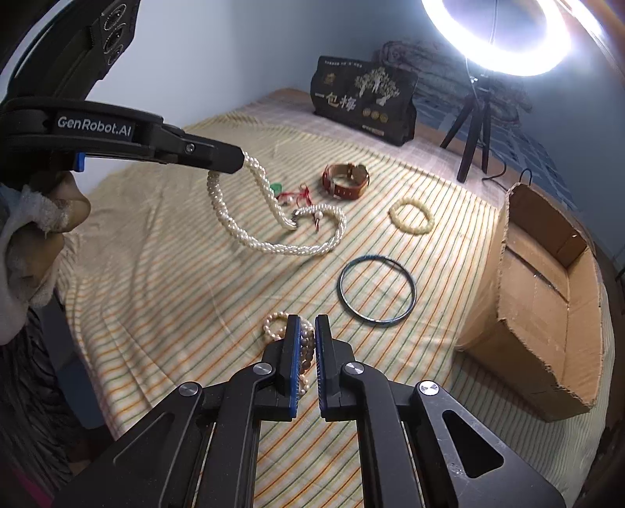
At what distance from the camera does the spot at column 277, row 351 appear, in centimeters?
Approx. 9.4 cm.
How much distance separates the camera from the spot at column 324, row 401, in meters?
Approx. 0.070 m.
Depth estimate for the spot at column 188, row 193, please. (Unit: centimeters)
Approx. 29.0 cm.
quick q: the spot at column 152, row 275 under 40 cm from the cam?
Yes.
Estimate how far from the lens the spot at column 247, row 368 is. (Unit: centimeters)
Approx. 7.9 cm.
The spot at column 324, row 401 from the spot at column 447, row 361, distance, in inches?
Approx. 5.6 in.
